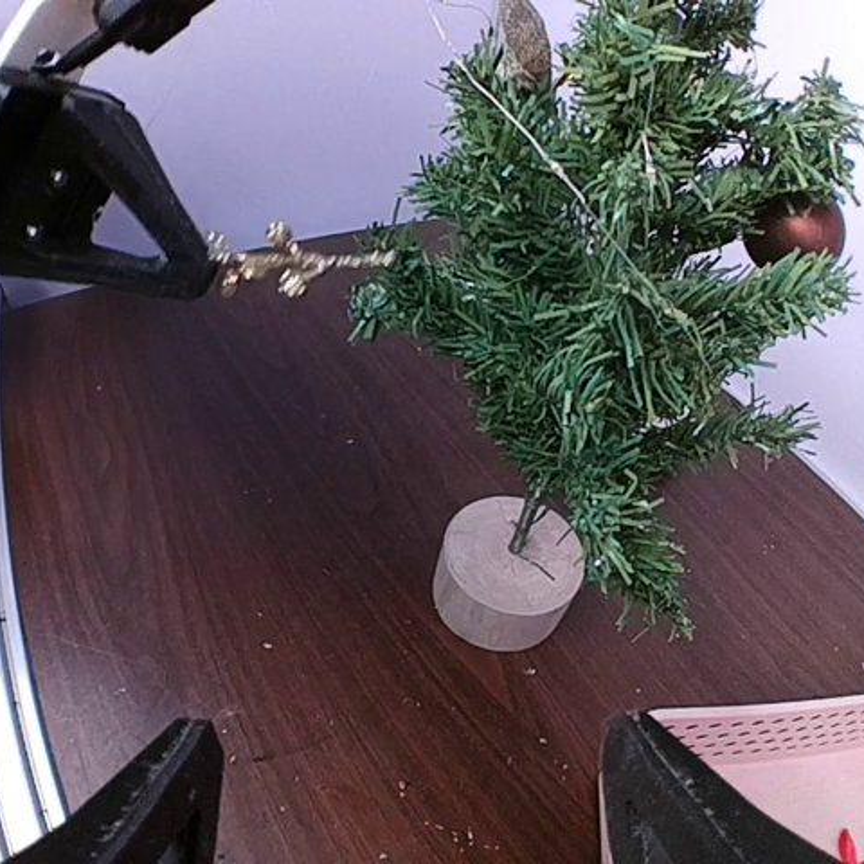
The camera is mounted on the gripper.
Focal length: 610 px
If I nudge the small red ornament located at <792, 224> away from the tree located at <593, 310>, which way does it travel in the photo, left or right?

right

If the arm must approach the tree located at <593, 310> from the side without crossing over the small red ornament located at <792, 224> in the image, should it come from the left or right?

left

